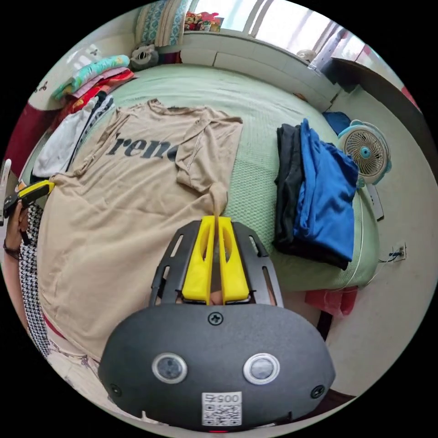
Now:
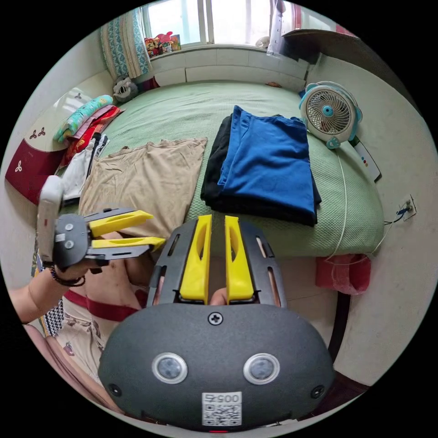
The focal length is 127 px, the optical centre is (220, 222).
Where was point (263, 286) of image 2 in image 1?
moved
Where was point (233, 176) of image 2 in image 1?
[314, 218]
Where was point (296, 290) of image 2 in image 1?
[287, 306]
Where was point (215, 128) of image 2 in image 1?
[263, 130]
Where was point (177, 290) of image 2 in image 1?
on the gripper
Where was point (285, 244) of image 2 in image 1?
[317, 281]
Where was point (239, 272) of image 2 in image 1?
moved
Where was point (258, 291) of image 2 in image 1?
on the gripper
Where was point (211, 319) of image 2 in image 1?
on the gripper
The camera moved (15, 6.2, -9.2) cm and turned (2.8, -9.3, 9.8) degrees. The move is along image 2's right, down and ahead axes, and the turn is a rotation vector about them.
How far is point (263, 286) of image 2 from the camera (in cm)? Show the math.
Same point in image 1: it moved, so can't triangulate
Depth ≈ 6.2 cm
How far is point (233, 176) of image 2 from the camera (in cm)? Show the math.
Same point in image 1: (314, 218)
Lens distortion: too large to triangulate
Depth ≈ 23.8 cm
